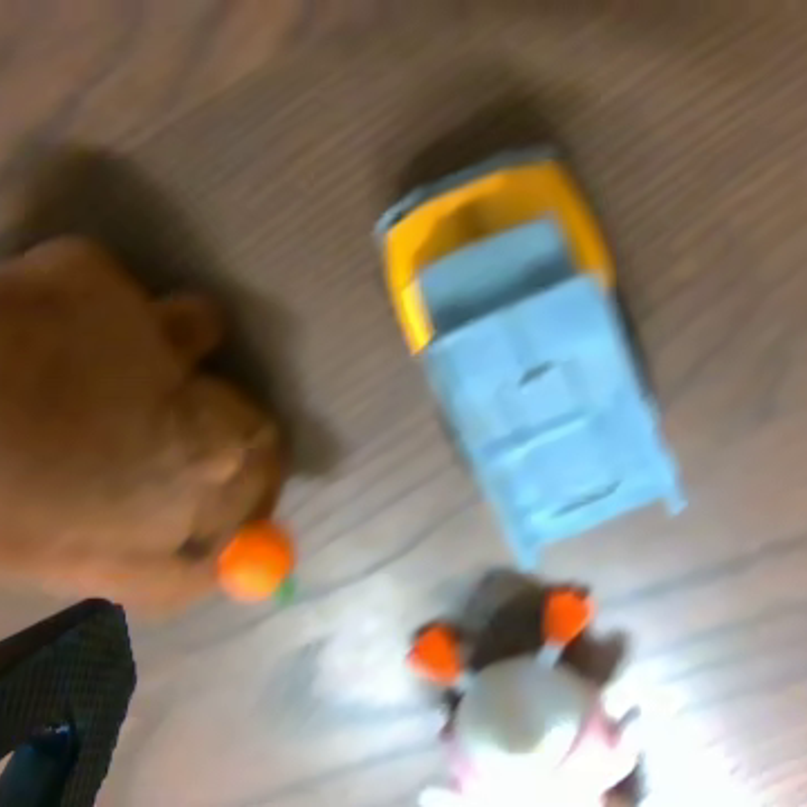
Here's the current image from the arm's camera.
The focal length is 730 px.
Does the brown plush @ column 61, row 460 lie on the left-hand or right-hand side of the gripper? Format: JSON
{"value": "left"}

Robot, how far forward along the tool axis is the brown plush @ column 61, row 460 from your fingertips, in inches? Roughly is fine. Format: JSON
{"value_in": 3}

